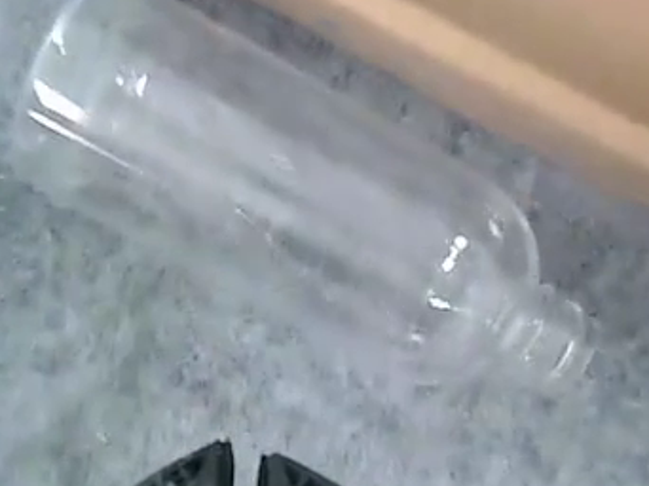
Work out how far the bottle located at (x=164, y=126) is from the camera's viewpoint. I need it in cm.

~18.3 cm

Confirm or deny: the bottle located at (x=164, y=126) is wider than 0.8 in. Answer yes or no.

yes

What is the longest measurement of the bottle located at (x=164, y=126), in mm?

~136 mm

